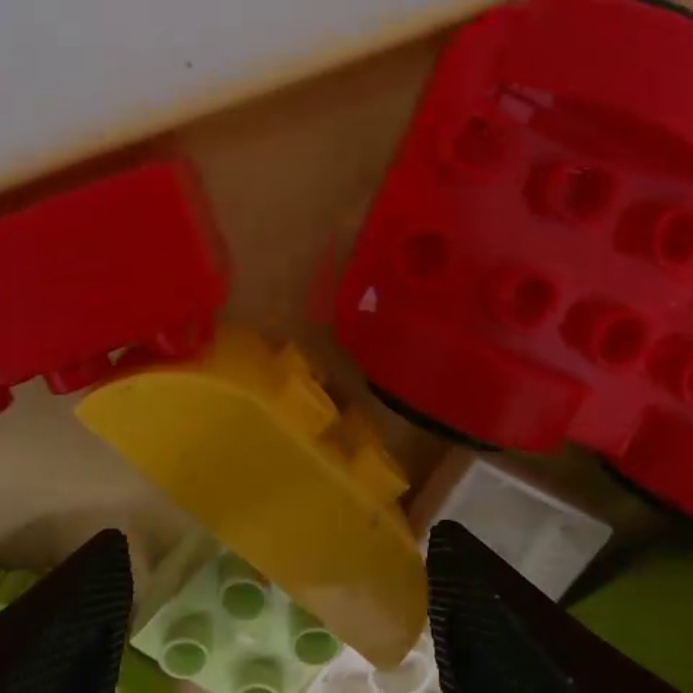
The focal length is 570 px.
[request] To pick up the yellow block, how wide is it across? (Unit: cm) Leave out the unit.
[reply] 2.6
